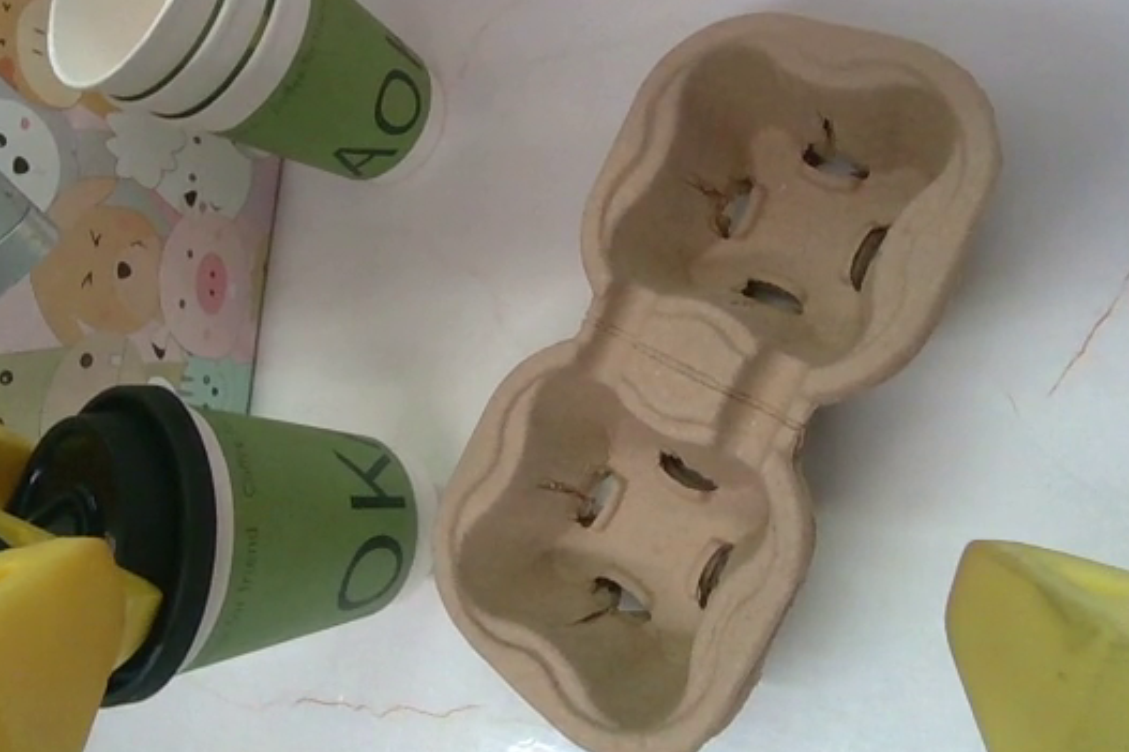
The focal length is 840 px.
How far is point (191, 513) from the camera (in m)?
0.22
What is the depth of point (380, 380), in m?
0.37
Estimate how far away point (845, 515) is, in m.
0.26
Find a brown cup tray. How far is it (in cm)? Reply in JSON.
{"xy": [720, 390], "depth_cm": 22.9}
